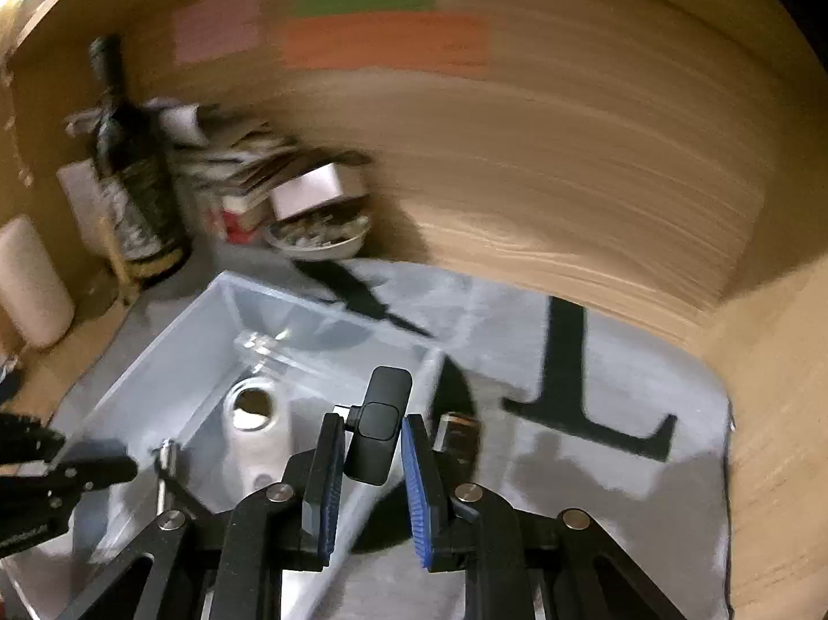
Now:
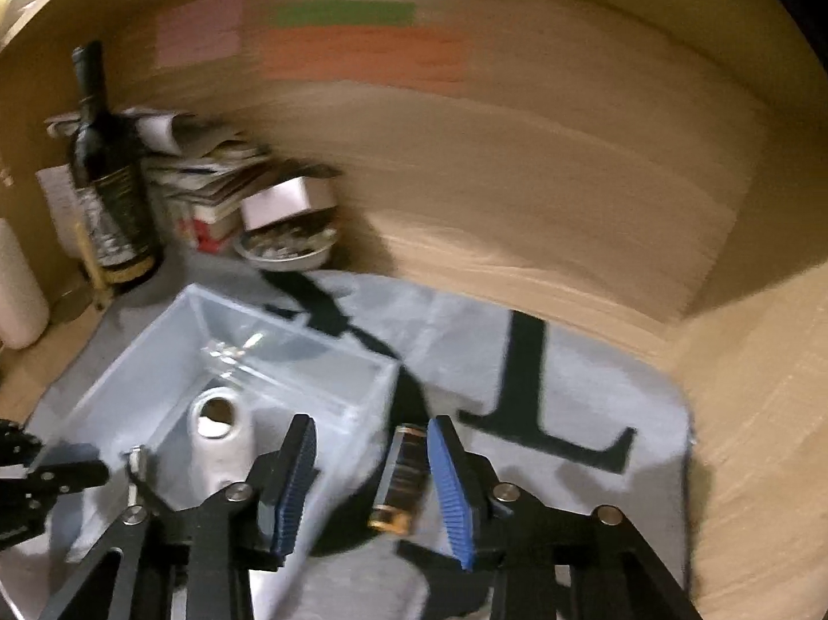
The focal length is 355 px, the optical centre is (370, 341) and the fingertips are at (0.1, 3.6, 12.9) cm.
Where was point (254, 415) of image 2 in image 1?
[291, 406]
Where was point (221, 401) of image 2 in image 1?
[256, 391]
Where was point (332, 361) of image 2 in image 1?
[371, 349]
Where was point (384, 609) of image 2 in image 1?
[428, 608]
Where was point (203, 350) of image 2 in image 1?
[236, 341]
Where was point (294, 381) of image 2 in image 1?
[332, 370]
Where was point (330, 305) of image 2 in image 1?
[365, 293]
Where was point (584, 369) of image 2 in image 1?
[624, 355]
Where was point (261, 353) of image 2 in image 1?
[296, 343]
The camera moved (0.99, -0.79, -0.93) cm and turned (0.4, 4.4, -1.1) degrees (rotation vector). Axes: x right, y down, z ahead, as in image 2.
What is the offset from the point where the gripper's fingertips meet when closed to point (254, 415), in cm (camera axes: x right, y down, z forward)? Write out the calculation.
Match in image 1: (291, 406)
Lens distortion: small
With the camera's turn undone = (291, 406) rotated by (-0.4, -4.4, 1.1) degrees = (260, 408)
Disparity in y = 408 − 415 = -7 px, too small to triangulate
Depth ≈ 25.7 cm
Right of the camera ≈ -8.8 cm
Down from the camera ≈ 5.6 cm
Offset = (right, down, depth) − fingertips = (-8.8, 5.6, 25.7) − (0.1, 3.6, 12.9) = (-8.9, 2.0, 12.8) cm
Would the fingertips close on that exact spot? no
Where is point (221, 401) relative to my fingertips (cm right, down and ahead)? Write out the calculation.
Match in image 1: (256, 391)
Lens distortion: small
With the camera's turn undone = (256, 391) rotated by (-0.4, -4.4, 1.1) degrees = (224, 392)
Disparity in y = 392 − 401 = -9 px, too small to triangulate
Depth ≈ 21.8 cm
Right of the camera ≈ -9.8 cm
Down from the camera ≈ 3.9 cm
Offset = (right, down, depth) − fingertips = (-9.8, 3.9, 21.8) − (0.1, 3.6, 12.9) = (-9.9, 0.3, 8.9) cm
Would the fingertips close on that exact spot? no
